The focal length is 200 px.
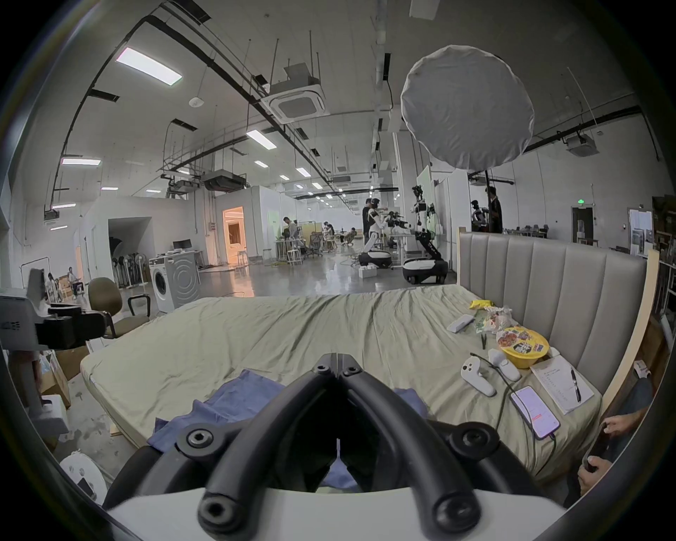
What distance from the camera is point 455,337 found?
0.618m

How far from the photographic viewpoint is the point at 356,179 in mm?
7498

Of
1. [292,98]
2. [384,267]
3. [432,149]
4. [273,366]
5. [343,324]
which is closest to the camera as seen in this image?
[273,366]

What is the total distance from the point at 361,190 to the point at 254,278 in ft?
16.444

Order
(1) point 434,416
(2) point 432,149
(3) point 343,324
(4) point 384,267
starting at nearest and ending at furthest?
(1) point 434,416 → (3) point 343,324 → (2) point 432,149 → (4) point 384,267

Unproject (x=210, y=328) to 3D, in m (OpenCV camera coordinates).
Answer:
(-0.631, 0.287, 0.833)

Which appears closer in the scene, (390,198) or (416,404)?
(416,404)

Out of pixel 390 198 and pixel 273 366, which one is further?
pixel 390 198

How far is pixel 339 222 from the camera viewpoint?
730.4cm

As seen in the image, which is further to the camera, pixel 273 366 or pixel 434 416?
pixel 273 366

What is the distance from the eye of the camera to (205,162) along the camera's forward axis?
6021 mm

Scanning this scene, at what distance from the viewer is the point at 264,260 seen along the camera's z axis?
6.921 m

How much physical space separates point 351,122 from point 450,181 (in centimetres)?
506.4

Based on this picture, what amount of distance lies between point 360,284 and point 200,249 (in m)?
6.655

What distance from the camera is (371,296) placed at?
1157mm

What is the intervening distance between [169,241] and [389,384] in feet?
26.550

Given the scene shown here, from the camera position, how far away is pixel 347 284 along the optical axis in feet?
11.104

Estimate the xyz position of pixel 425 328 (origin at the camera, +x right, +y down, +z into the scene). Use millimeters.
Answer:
(344, 229, 721)

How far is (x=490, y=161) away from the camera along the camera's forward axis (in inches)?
35.43

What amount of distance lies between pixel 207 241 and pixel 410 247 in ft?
23.431

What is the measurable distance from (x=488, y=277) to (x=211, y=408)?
3.954 feet

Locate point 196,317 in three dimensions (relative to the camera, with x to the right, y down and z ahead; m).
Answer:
(-0.840, 0.278, 0.976)

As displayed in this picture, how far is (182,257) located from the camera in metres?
2.294
